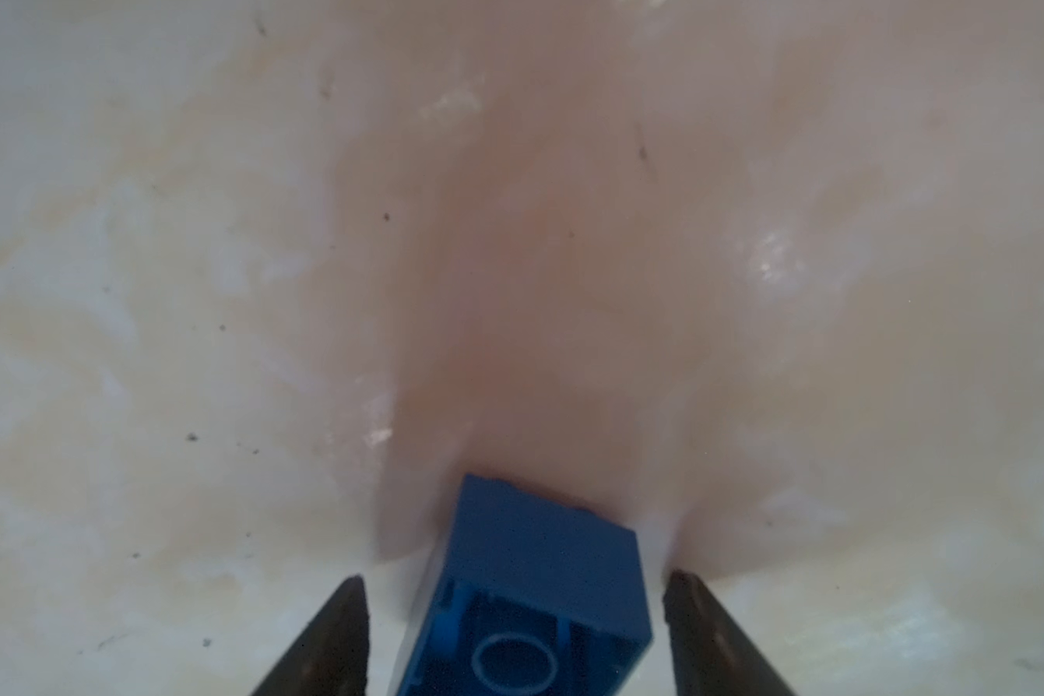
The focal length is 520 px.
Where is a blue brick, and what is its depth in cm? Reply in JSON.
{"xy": [533, 634], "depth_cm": 7.8}
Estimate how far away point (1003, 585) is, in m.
0.096
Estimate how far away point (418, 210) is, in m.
0.077
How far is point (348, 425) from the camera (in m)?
0.093
